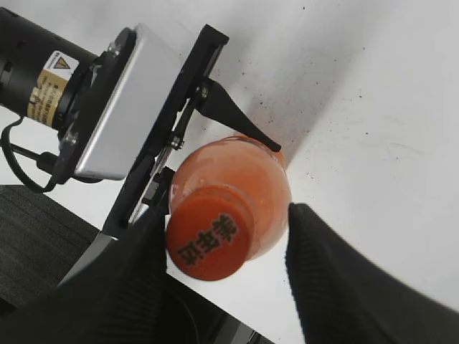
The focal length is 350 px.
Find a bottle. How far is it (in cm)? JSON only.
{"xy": [230, 197], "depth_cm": 11.7}
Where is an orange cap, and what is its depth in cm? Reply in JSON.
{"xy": [211, 225], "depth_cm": 11.3}
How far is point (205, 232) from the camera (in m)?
0.113
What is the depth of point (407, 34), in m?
0.319
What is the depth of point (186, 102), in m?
0.239
